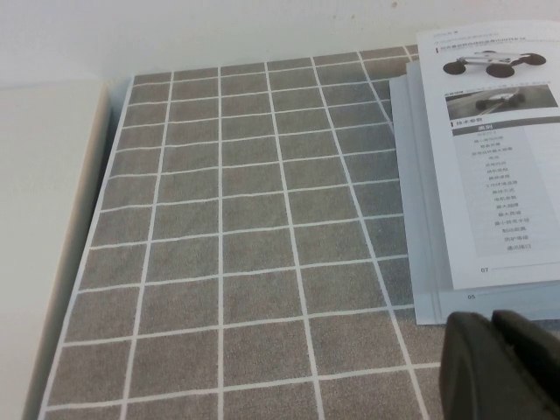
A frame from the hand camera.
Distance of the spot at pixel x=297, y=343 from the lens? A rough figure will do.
Its depth is about 31 cm.

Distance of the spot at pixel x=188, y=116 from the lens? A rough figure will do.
Its depth is about 52 cm.

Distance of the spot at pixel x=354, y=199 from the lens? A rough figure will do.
Its depth is about 40 cm.

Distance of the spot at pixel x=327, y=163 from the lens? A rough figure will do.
Its depth is about 44 cm.

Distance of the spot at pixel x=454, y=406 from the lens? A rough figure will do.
Its depth is about 10 cm.

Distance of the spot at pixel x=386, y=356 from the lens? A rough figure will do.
Its depth is about 30 cm.

